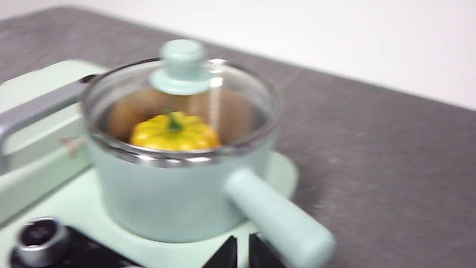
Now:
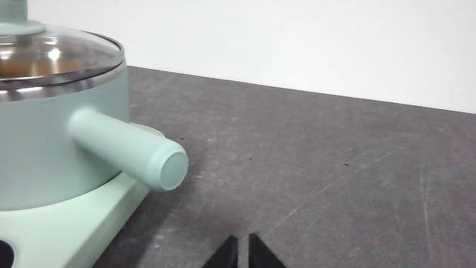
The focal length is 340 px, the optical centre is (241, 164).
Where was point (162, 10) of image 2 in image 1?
[298, 2]
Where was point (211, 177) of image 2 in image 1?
[330, 209]
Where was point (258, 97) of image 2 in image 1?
[387, 107]
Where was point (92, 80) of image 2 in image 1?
[252, 145]
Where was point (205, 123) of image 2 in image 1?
[328, 137]
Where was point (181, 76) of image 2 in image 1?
[307, 71]
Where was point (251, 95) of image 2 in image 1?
[380, 104]
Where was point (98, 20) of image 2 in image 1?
[234, 8]
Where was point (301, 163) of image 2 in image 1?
[431, 207]
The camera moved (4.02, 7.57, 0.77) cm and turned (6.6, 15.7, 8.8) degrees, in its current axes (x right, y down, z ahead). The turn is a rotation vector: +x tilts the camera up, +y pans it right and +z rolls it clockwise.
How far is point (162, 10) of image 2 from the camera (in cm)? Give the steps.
Same point in image 1: (298, 2)
Lens distortion: small
Corrected for the turn = (298, 2) rotated by (-6.6, -15.7, -8.8) degrees = (183, 48)
Disparity in y = 48 − 10 = 38 px
Pixels from centre = 48 − 164 = -116 px
Depth = (focal length × move down − pixels from centre × move ahead) ÷ disparity = (340 × 7.57 − (-116) × 0.77) ÷ 38 = (2573.8 − (-89.32)) ÷ 38 = 2663.12 ÷ 38 = 70.1 cm
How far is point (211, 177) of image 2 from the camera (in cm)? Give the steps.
Same point in image 1: (330, 209)
Lens distortion: small
Corrected for the turn = (330, 209) rotated by (-6.6, -15.7, -8.8) degrees = (245, 240)
Disparity in y = 240 − 177 = 63 px
Pixels from centre = 240 − 164 = 76 px
Depth = (focal length × move down − pixels from centre × move ahead) ÷ disparity = (340 × 7.57 − 76 × 0.77) ÷ 63 = (2573.8 − 58.52) ÷ 63 = 2515.28 ÷ 63 = 39.9 cm
